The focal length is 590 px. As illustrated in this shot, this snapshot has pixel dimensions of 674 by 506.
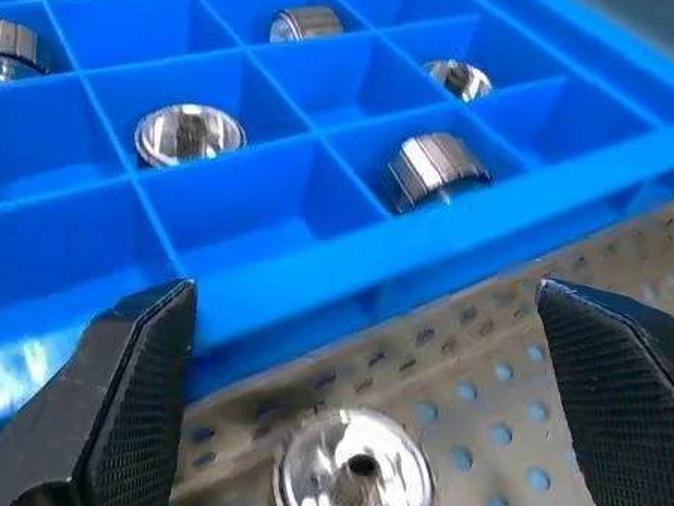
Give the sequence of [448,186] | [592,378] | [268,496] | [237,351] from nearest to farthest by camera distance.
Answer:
[592,378] → [237,351] → [268,496] → [448,186]

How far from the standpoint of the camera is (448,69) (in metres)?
0.235

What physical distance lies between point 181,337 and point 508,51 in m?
0.204

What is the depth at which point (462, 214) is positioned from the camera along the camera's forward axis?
5.47 inches

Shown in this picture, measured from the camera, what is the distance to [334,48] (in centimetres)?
21.5

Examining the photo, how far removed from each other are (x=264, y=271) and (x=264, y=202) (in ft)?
0.216

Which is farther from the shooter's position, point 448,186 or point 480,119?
point 480,119

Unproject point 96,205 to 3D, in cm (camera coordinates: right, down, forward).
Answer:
(-5.9, -1.2, 14.1)

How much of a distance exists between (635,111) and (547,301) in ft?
0.463

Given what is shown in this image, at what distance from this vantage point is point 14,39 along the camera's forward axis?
0.580ft

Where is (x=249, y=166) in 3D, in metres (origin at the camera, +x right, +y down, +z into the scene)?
(-0.025, -0.024, 0.165)

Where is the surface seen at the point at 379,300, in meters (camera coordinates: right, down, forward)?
(0.009, 0.011, 0.135)

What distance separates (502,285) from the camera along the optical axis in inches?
6.45

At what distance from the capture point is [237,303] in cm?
11.0

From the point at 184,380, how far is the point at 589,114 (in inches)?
7.39

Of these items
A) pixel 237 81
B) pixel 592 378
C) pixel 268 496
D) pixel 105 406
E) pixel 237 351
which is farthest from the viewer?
pixel 237 81

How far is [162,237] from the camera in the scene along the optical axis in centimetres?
13.3

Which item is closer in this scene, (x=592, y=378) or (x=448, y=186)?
(x=592, y=378)

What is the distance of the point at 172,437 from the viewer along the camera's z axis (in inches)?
3.36

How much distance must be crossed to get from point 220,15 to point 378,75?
0.069 metres

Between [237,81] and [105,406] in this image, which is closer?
[105,406]

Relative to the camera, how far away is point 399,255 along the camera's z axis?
126 mm
